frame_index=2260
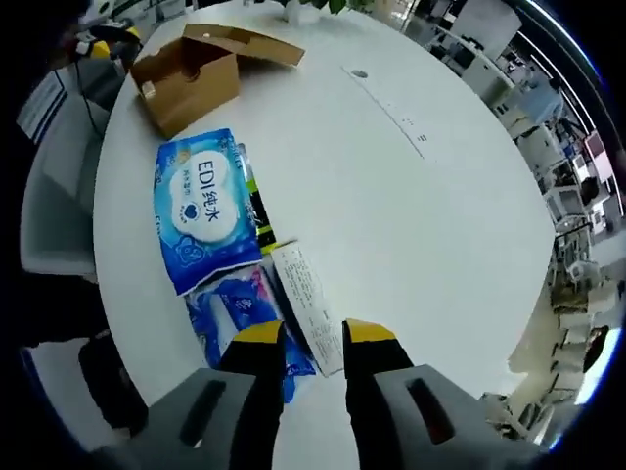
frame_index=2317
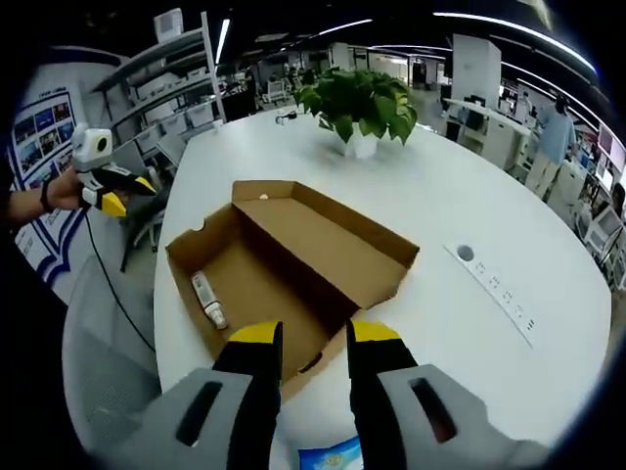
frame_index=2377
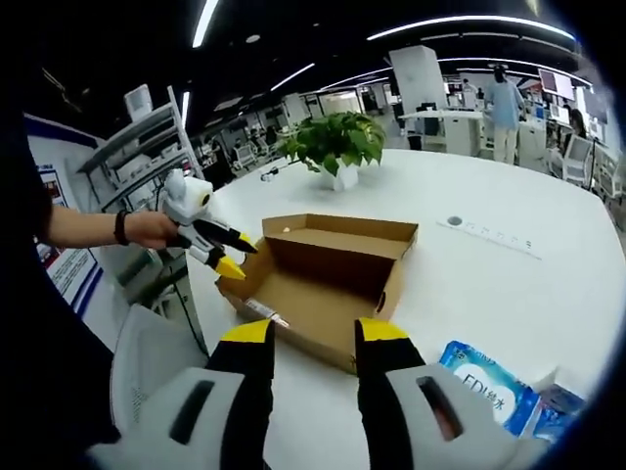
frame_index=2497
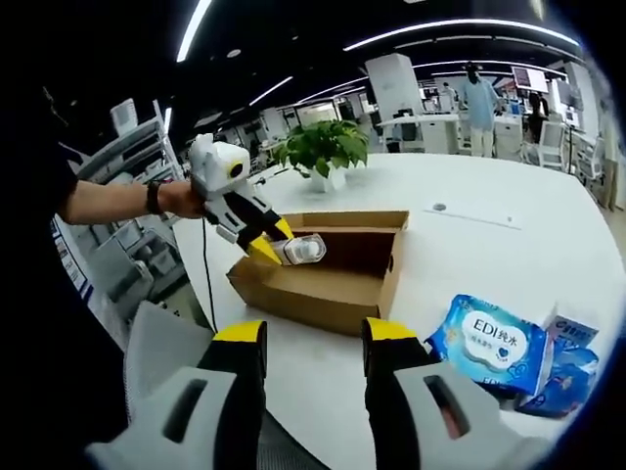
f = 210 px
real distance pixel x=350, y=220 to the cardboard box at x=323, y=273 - 6.7 inches
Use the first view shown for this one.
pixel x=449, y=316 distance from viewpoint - 9.0 inches
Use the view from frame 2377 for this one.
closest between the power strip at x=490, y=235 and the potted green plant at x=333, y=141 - The power strip
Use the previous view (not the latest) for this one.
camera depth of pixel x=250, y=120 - 210.5 inches
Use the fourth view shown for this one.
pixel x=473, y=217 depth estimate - 15.9 inches
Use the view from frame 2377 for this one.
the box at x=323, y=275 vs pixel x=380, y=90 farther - Pixel x=380, y=90
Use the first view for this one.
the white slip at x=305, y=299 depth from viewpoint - 6.2 inches
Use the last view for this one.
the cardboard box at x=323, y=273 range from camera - 16.7 inches
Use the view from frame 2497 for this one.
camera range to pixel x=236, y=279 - 14.1 inches
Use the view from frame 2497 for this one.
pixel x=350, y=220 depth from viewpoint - 20.7 inches
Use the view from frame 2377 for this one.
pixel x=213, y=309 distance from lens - 16.4 inches
